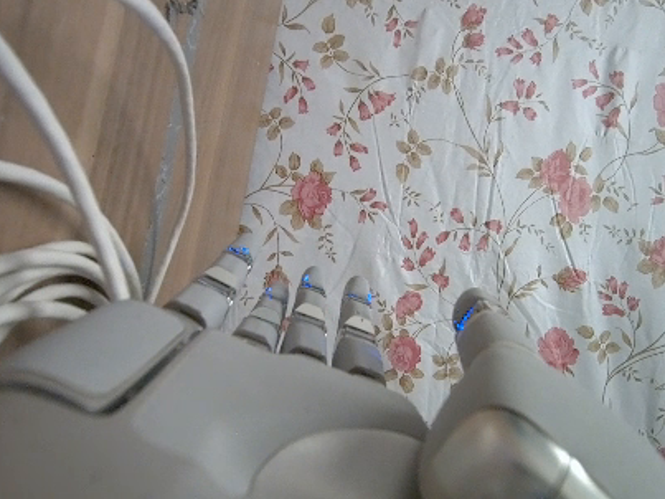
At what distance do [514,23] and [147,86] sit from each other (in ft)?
1.83

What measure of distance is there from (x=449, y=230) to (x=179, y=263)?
1.257 feet

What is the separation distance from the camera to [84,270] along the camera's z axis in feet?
0.44

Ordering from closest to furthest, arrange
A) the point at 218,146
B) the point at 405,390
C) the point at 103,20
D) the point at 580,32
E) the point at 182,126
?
the point at 103,20, the point at 182,126, the point at 218,146, the point at 405,390, the point at 580,32

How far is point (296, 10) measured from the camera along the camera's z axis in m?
0.53

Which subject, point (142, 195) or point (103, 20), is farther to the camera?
point (142, 195)

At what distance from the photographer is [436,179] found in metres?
0.53

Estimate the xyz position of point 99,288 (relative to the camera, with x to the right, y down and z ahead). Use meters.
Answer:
(-0.100, 0.016, 0.154)

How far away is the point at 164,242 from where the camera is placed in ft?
0.79

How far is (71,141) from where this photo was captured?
0.451ft

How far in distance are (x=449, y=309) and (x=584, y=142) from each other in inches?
11.89

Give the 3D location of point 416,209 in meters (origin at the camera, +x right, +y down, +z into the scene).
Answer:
(0.119, -0.051, 0.529)

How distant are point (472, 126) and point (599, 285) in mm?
285

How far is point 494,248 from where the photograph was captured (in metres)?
0.54

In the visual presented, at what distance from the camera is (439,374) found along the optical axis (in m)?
0.52

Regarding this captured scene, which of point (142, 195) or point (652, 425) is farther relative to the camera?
point (652, 425)

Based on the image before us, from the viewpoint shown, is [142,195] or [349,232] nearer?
[142,195]

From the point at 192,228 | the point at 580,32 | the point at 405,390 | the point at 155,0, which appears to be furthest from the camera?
the point at 580,32

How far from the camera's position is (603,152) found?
55.6 centimetres

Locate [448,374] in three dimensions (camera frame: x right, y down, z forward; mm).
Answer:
(165, 166, 518)

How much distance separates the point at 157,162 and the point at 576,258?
1.863 feet

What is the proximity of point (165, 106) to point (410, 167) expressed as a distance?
0.38 m

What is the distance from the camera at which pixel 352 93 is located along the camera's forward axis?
53.0 cm
